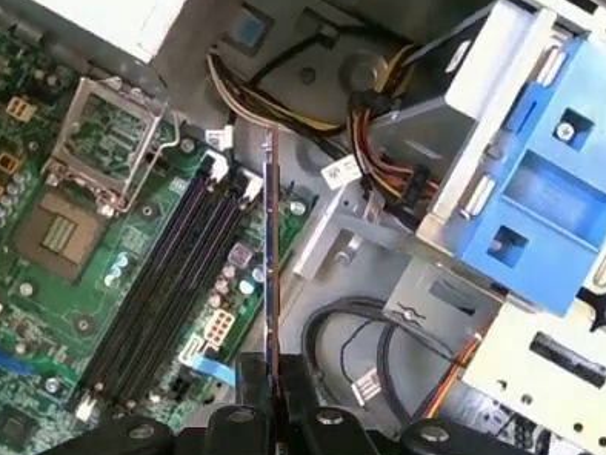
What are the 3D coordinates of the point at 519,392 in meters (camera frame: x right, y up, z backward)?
(0.072, -0.055, -0.219)

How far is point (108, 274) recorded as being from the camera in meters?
0.340

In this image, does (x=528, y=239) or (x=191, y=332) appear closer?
(x=528, y=239)

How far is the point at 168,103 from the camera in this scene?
0.310 m

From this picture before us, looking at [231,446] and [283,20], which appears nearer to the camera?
[231,446]

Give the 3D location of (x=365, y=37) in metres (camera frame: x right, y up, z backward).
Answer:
(0.036, 0.112, -0.358)

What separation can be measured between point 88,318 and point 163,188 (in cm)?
8.7

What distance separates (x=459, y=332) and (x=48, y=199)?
0.232 metres

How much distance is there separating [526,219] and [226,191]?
173mm

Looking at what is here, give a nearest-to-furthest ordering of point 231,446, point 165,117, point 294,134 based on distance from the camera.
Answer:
1. point 231,446
2. point 165,117
3. point 294,134

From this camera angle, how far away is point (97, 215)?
1.100 ft

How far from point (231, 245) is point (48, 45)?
15.8 cm

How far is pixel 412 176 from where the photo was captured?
0.335 metres

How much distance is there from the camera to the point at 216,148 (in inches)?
13.51

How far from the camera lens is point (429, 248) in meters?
0.219

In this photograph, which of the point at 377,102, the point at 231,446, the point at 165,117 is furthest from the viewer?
the point at 165,117

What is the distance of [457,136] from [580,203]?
0.051 meters

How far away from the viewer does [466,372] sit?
0.707 feet

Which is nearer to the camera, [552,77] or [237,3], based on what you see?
[552,77]

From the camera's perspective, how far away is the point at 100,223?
33.6 cm

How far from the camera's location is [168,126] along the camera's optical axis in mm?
337

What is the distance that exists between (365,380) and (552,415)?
15.6 cm

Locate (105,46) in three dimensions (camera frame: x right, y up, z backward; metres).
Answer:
(-0.072, 0.066, -0.212)
